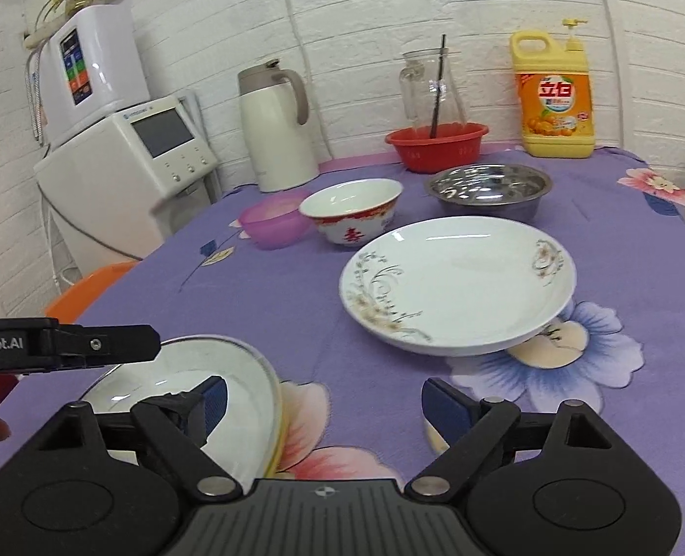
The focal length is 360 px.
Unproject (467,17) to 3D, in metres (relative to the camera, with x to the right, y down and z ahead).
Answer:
(0.251, -0.515, 0.555)

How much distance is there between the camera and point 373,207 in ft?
1.15

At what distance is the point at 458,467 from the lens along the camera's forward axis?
62 millimetres

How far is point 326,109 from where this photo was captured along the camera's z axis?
28.89 inches

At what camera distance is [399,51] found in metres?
0.63

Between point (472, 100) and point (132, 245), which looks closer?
point (472, 100)

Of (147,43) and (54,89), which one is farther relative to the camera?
(147,43)

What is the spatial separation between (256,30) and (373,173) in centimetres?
42.9

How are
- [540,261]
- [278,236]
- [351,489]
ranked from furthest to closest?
1. [278,236]
2. [540,261]
3. [351,489]

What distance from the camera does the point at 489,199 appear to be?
0.40 m

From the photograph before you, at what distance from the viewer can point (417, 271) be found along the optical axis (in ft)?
1.04

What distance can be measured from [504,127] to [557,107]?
156mm

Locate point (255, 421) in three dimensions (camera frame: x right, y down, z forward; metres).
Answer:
(-0.051, 0.085, 0.201)

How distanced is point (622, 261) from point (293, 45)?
0.72 m

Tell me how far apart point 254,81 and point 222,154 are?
0.27m

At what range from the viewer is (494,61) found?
0.59m

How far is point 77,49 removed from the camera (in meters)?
0.52
